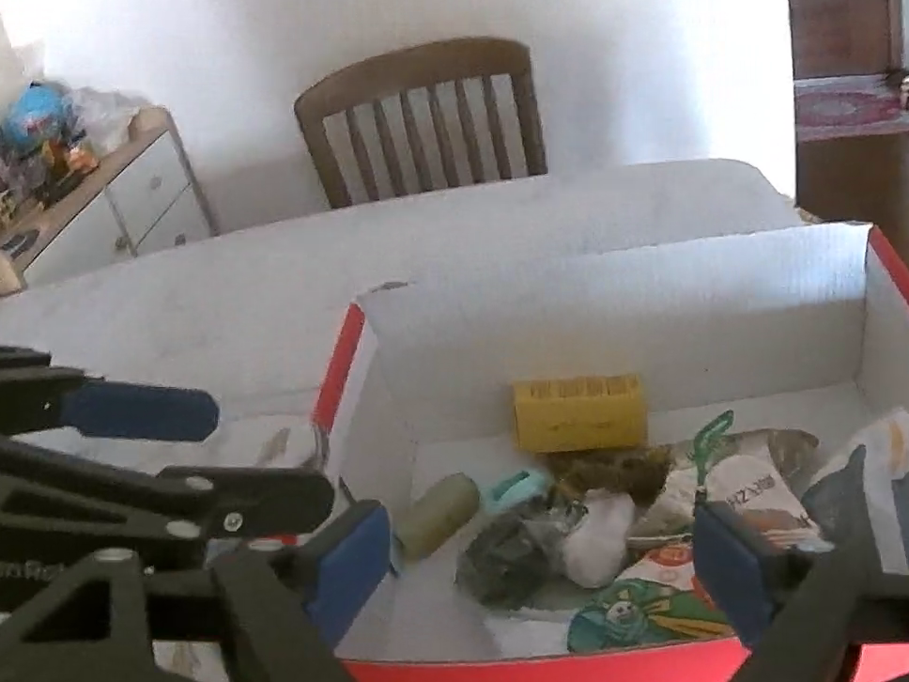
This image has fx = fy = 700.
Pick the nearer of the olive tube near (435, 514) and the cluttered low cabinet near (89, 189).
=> The olive tube, it seems.
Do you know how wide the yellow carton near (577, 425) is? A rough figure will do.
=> That'd be about 0.04 metres.
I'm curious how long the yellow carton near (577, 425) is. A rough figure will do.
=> 0.07 metres or so.
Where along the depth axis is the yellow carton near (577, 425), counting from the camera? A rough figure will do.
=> It's roughly 0.37 metres from the lens.
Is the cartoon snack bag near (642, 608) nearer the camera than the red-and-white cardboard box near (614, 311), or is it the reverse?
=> The cartoon snack bag, I think.
